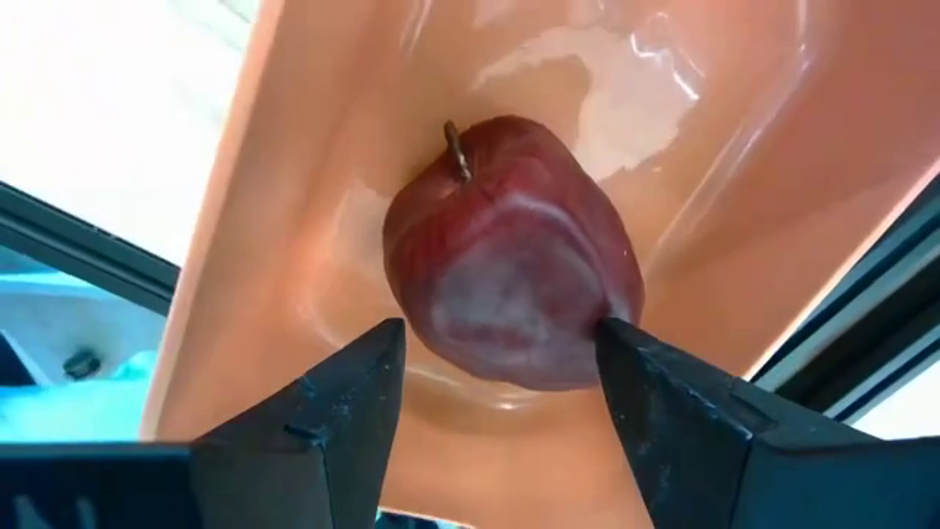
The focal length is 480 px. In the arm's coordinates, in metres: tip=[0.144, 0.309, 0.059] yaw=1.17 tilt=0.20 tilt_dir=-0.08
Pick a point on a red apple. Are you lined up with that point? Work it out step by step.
Red apple: at (511, 253)
Spot straight below the gripper: (509, 331)
Error right in the image ≈ 0.000 m
Error up in the image ≈ 0.017 m
Image right, in the arm's axes = (cos(yaw), sin(yaw)) = (cos(1.17), sin(1.17)) = (0.390, 0.921)
Image up, in the arm's axes = (-sin(yaw), cos(yaw)) = (-0.921, 0.390)
Move = error right × image right + error up × image up = 0.000 × (0.390, 0.921) + 0.017 × (-0.921, 0.390) = (-0.016, 0.007) m
Target = tip + move = (0.144, 0.309) + (-0.016, 0.007) = (0.128, 0.316) m
Distance to move = √((-0.016)² + 0.007²) = 0.017 m
Lined up (within 0.02 m)? 0.017 < 0.02, so yes
